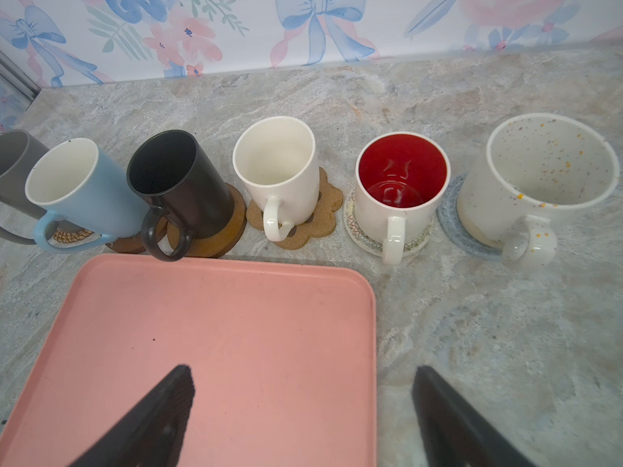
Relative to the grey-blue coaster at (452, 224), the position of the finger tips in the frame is lower.
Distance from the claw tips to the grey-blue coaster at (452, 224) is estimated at 27.5 centimetres.
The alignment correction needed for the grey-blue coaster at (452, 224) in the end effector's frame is 17.2 centimetres right and 4.6 centimetres down.
